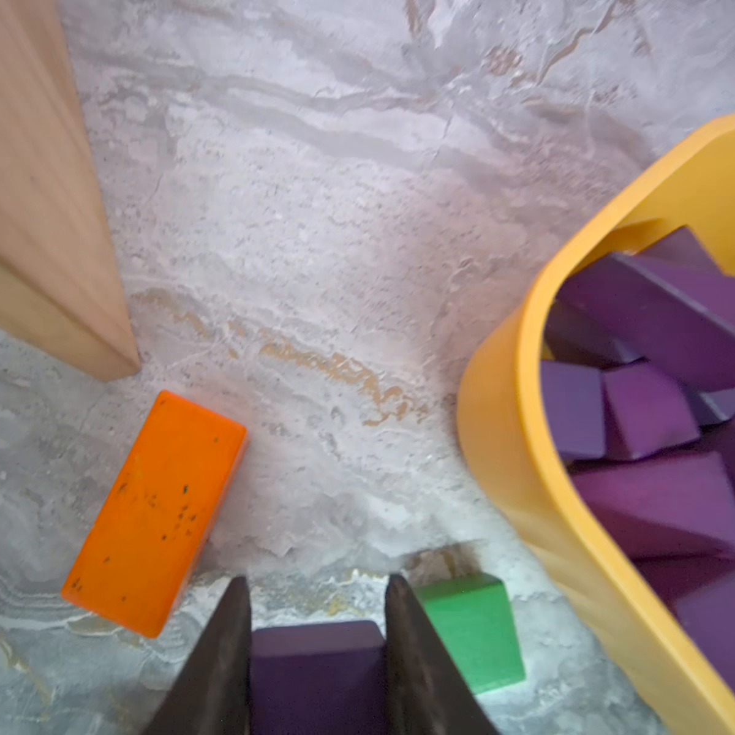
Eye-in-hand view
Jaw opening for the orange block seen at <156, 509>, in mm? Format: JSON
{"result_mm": 31}
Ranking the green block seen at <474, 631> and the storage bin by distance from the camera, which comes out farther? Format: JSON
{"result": "green block"}
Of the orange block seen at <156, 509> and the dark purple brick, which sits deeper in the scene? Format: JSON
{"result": "orange block"}
